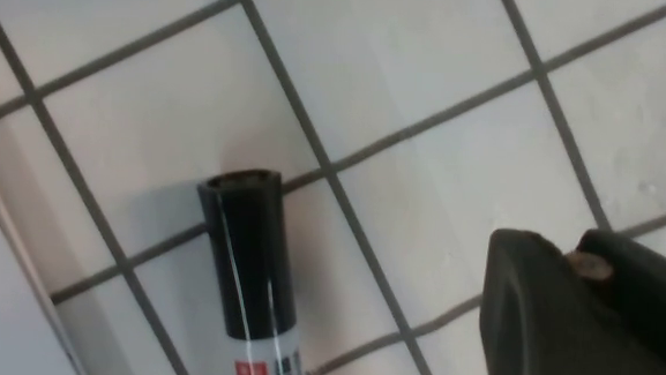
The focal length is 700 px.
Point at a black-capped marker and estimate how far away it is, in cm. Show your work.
Location: (241, 202)
Edge pixels: (220, 294), (291, 285)
Span in pixels = sqrt((291 - 220)^2 + (294 - 285)^2) = 72 px
Physical span: about 1.4 cm
Depth = focal length * physical span / span in pixels = 700 * 1.4 / 72 = 13.6 cm
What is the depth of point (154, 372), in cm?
15.0
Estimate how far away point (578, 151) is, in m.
0.14
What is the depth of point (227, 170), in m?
0.14
